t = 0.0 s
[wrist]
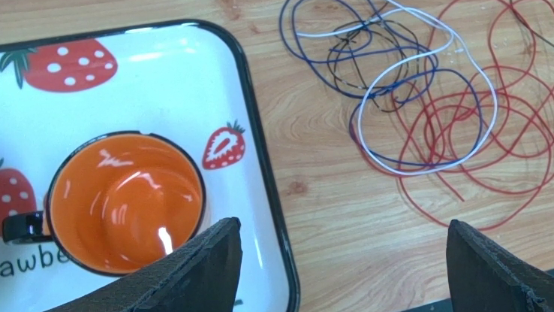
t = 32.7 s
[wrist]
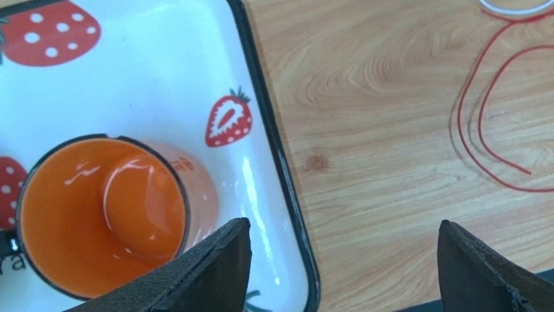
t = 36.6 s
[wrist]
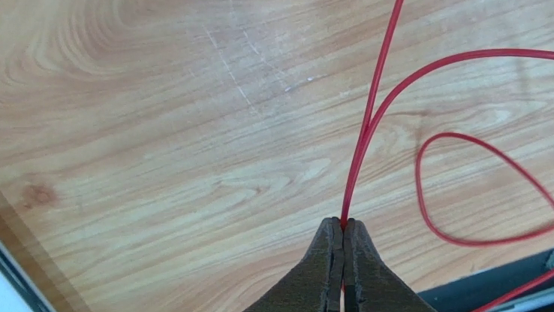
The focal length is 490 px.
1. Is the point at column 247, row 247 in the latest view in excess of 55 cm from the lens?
no
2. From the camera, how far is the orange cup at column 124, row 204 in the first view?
Around 36.7 cm.
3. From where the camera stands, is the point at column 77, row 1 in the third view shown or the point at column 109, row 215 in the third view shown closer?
The point at column 77, row 1 in the third view shown is closest.
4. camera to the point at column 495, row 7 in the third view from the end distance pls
44.8 cm or so.
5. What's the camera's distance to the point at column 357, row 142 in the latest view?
20.9 cm or so.
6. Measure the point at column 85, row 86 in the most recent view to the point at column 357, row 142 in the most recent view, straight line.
Close to 11.6 cm.
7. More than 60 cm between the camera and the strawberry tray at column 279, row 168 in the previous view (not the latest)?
no
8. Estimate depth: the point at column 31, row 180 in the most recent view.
It's about 23.5 cm away.
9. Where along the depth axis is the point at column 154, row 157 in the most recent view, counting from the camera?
It's roughly 22.4 cm from the lens.
